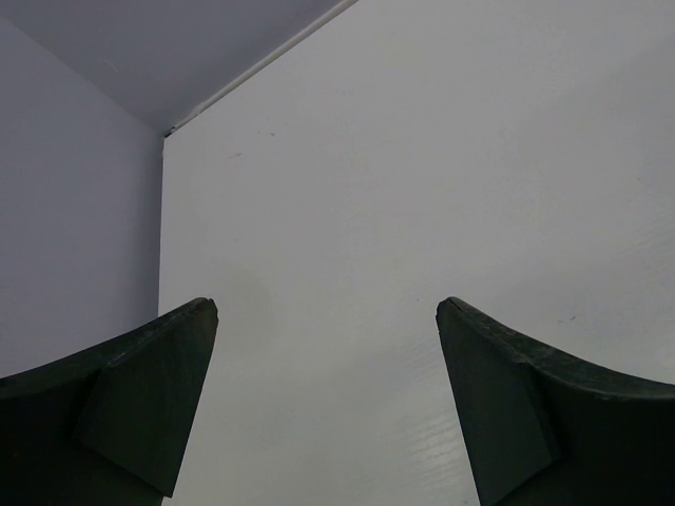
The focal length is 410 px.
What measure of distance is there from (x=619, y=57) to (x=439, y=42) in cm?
16.2

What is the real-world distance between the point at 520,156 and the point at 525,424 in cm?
26.7

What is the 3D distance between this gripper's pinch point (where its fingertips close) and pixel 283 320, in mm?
214

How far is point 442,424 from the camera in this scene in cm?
25.8

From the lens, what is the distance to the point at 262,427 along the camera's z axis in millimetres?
322

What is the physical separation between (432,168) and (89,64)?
50.0 cm

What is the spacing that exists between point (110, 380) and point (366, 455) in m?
0.230

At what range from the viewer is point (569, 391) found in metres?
0.069

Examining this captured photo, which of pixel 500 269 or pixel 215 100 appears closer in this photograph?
pixel 500 269

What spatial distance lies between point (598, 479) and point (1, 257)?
0.460 metres

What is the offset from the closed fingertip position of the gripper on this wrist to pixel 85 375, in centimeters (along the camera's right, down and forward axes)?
(-4.1, 0.5, -7.5)

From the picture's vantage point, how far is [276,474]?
0.300 m

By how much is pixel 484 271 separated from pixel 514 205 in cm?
5.4

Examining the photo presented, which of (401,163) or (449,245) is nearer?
(449,245)

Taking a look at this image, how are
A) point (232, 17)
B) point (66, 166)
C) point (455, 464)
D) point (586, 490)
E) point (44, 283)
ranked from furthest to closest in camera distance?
point (232, 17) > point (66, 166) > point (44, 283) > point (455, 464) > point (586, 490)

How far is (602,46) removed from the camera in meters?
0.310

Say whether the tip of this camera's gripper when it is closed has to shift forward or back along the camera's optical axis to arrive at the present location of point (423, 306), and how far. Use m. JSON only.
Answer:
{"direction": "forward", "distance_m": 0.148}

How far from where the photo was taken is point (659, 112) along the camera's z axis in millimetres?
269

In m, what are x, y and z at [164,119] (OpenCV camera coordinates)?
(-0.276, -0.218, 0.640)

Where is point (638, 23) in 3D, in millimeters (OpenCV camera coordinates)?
(221, -174, 303)

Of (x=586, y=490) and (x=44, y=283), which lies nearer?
(x=586, y=490)

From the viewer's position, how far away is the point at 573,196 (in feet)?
0.903

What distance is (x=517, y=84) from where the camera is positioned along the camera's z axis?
33.5cm

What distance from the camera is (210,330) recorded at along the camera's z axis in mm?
141

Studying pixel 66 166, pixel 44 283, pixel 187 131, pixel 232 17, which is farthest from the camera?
pixel 187 131

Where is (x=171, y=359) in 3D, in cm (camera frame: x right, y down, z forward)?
(-4.5, 2.7, 10.8)

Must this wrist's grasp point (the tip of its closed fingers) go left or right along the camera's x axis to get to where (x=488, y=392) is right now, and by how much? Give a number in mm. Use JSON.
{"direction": "right", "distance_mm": 43}
